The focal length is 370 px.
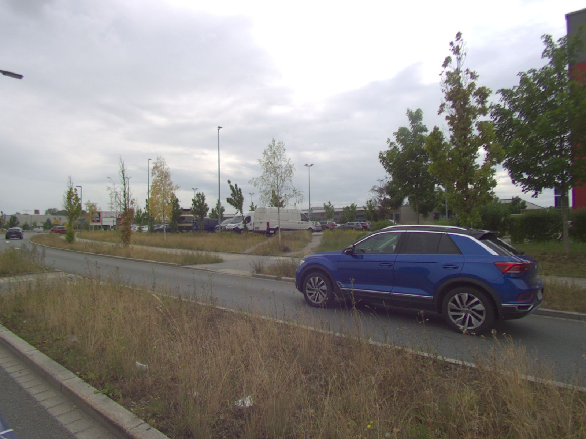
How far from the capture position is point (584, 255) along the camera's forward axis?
4.82m

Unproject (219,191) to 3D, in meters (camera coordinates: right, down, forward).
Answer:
(-7.30, -2.65, 35.56)

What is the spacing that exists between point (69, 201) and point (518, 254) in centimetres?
3077

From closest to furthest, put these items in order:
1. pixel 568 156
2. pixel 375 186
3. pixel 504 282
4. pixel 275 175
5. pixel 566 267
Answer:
pixel 566 267
pixel 504 282
pixel 568 156
pixel 275 175
pixel 375 186

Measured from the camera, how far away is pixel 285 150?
2246 cm

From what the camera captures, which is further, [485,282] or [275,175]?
[275,175]

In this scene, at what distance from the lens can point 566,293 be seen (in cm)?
476

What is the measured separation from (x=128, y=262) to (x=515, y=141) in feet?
55.4

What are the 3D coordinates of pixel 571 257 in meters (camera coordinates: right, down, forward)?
(3.43, 0.46, 4.81)

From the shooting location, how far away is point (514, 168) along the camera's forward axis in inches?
543

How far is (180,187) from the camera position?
31.5 m

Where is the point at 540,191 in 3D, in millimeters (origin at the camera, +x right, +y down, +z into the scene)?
(8991, -979, 14102)

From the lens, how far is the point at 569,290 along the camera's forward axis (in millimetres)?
4738

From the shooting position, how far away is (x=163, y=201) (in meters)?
29.8

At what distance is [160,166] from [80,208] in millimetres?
7166

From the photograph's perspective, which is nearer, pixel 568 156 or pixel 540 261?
pixel 540 261

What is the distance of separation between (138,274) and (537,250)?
10802mm

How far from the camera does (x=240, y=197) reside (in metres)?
31.4

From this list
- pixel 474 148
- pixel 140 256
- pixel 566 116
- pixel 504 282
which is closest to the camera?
pixel 504 282

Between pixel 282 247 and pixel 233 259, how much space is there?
4.03 m

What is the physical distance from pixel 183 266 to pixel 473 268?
37.1 feet

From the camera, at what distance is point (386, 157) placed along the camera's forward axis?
16782 mm

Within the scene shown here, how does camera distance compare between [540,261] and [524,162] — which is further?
[524,162]
